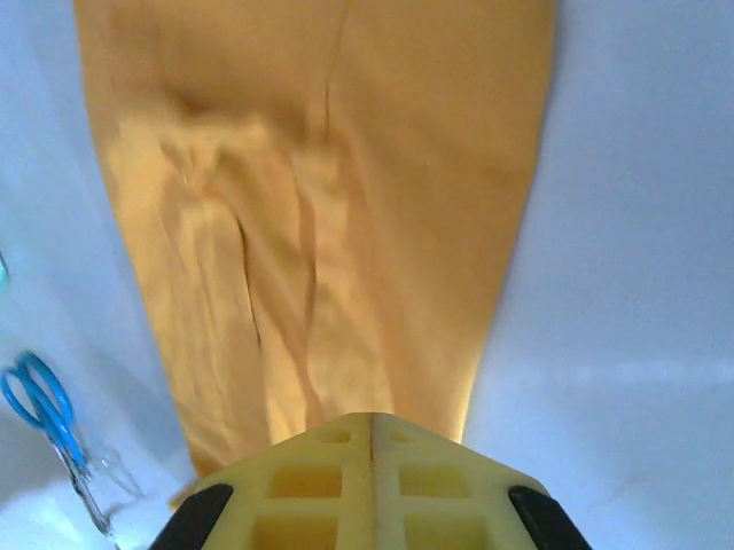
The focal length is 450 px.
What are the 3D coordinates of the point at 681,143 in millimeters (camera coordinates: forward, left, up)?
(125, -89, 37)

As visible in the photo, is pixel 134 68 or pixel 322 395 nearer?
pixel 134 68

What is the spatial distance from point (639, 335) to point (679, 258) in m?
0.030

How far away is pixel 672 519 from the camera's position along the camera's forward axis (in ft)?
0.577

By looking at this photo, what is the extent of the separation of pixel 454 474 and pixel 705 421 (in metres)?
0.133

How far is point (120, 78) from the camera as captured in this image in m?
0.227

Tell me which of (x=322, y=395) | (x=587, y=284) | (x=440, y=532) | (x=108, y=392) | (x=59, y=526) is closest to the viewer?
(x=440, y=532)

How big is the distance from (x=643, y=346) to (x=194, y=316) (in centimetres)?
24.4

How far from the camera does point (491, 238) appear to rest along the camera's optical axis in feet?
0.533

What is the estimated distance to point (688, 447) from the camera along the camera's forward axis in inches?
6.32

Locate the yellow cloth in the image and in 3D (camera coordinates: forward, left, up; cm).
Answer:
(345, 206), at (19.2, 0.8, 2.9)

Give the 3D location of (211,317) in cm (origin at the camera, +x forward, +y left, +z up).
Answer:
(27.7, 9.4, -2.6)

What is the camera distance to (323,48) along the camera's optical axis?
0.164 meters

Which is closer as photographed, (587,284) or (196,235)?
(587,284)

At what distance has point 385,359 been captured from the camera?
217mm

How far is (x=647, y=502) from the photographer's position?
0.178 meters

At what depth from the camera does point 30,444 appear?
635 mm

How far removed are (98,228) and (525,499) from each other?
0.321 m
